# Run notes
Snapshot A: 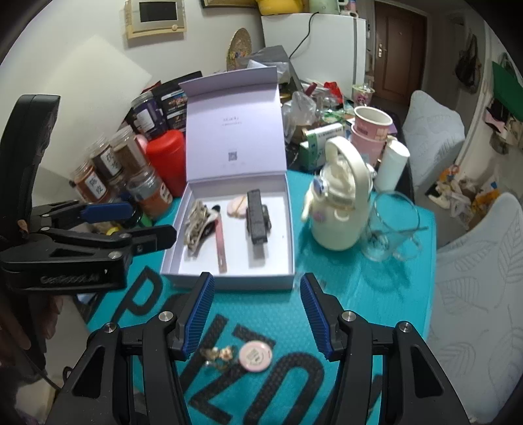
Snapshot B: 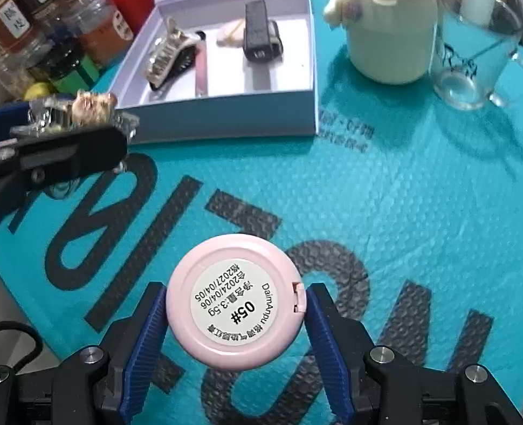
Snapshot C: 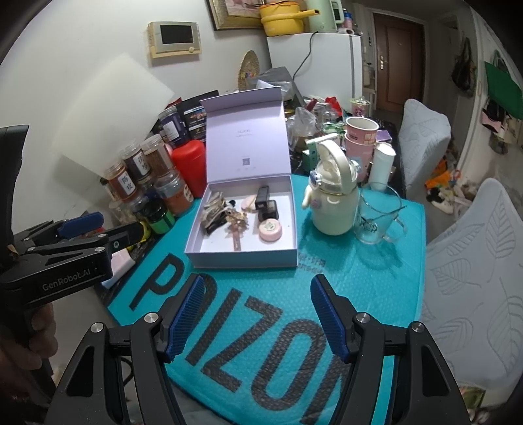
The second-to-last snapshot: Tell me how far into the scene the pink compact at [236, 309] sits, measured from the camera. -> about 106 mm
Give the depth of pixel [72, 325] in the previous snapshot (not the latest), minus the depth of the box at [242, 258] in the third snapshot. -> -112 mm
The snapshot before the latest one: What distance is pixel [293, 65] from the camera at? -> about 356 mm
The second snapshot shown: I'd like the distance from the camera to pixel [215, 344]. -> about 102 mm
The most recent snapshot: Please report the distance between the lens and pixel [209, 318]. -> about 339 mm
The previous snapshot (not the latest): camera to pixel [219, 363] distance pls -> about 101 mm
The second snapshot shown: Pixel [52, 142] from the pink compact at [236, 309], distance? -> about 84 mm
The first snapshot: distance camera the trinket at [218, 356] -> about 254 mm
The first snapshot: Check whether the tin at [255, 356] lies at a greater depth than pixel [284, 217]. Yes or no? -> no
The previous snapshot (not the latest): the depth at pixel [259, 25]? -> about 315 mm
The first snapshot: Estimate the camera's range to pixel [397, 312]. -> about 259 mm
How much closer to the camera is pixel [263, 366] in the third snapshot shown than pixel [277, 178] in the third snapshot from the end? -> 148 mm
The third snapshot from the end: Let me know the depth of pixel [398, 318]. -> about 253 mm
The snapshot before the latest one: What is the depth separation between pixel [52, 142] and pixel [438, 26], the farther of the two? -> about 153 mm
